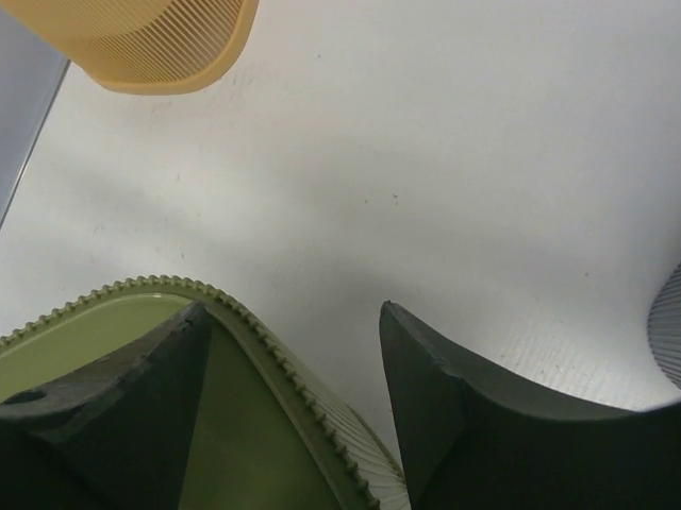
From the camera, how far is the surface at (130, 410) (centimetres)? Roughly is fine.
8

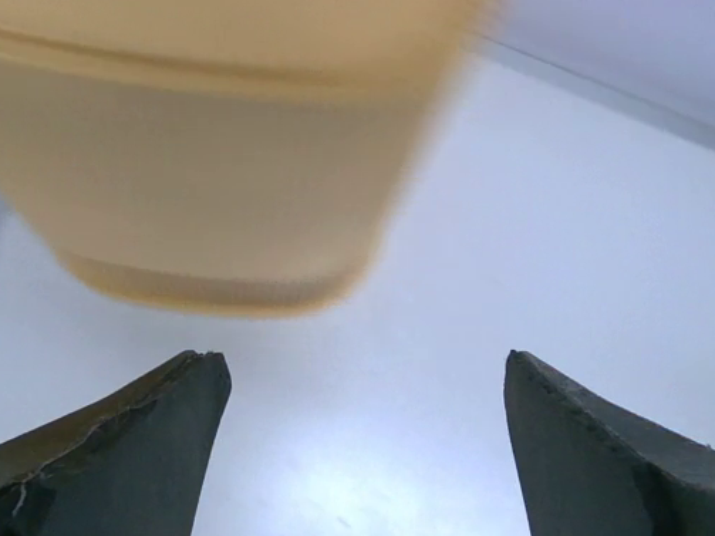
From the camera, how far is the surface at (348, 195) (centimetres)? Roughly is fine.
25

